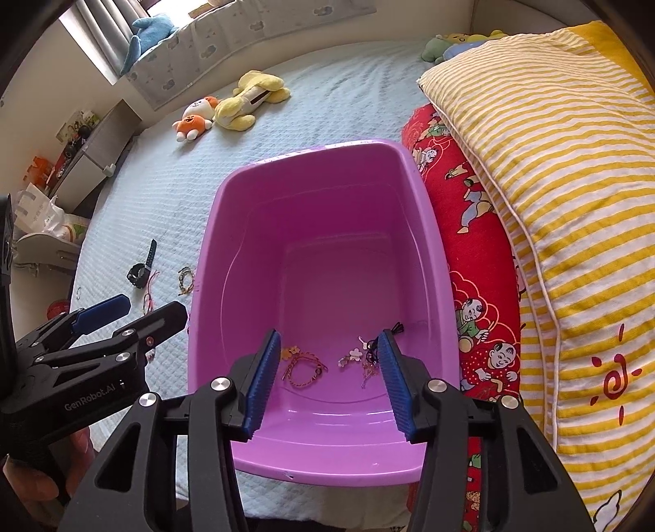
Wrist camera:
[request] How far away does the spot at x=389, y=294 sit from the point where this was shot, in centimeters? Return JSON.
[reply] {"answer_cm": 38.7}
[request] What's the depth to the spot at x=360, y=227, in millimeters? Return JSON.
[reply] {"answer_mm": 417}
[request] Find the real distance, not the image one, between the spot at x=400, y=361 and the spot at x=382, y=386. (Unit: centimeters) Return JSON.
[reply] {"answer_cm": 28.4}
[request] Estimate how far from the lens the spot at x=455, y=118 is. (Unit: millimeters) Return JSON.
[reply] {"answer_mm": 170}
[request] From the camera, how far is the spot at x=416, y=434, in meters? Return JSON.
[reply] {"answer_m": 0.064}
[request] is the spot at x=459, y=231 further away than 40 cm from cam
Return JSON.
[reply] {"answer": false}
